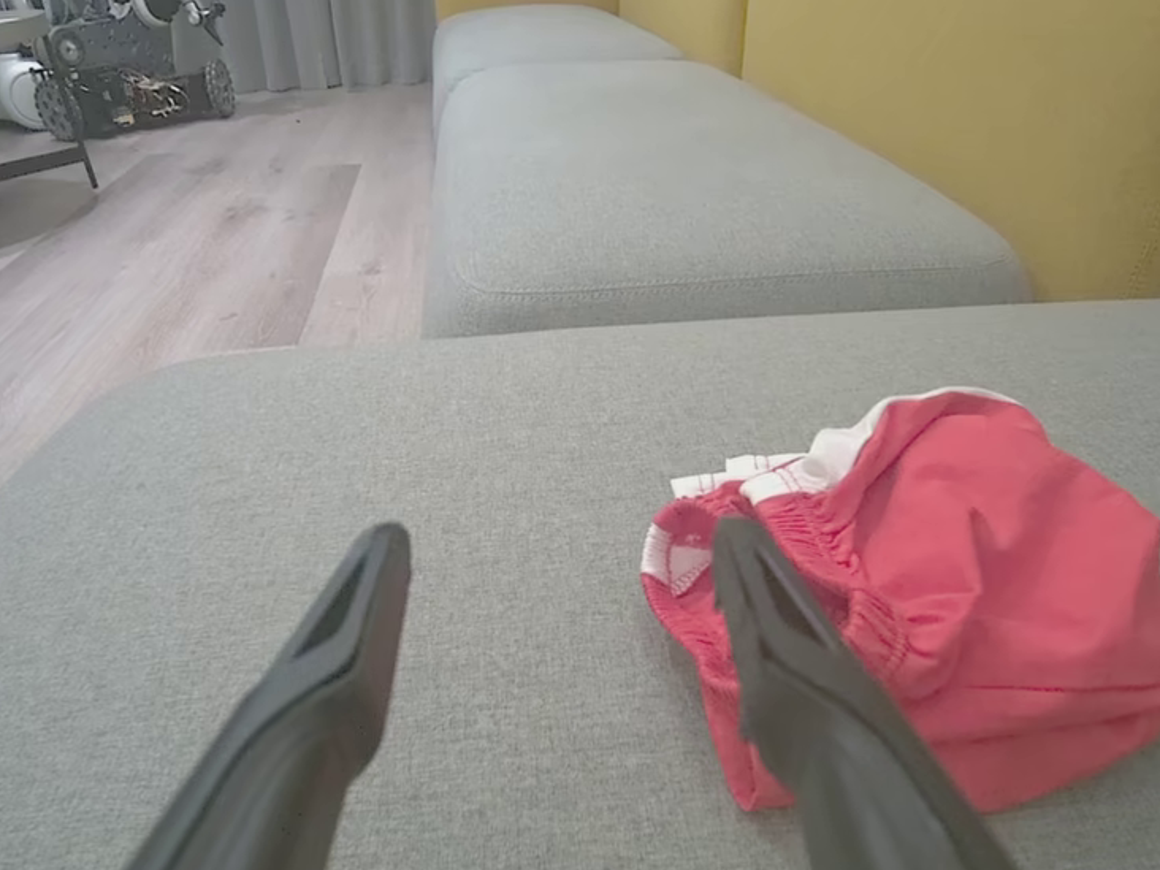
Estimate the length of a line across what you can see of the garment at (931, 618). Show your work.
Physical span: about 12.4 cm
Opposite edges: (850, 428), (1011, 804)
Apparent span = sqrt((1011 - 850)^2 + (804 - 428)^2) = 409 px
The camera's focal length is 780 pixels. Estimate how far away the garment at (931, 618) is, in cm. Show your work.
Distance = focal length * physical span / apparent span = 780 * 12.4 / 409 = 23.6 cm
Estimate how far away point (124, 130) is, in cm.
277.1
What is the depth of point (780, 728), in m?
0.081
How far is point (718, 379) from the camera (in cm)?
42.8
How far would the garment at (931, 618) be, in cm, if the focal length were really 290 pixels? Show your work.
Distance = focal length * physical span / apparent span = 290 * 12.4 / 409 = 8.8 cm
